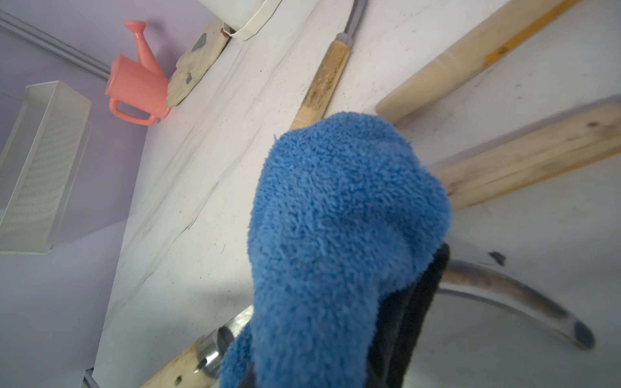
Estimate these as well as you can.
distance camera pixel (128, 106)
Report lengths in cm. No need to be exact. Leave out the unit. 57
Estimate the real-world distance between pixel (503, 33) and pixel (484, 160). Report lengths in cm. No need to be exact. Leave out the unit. 7
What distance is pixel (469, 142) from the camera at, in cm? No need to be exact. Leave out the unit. 13
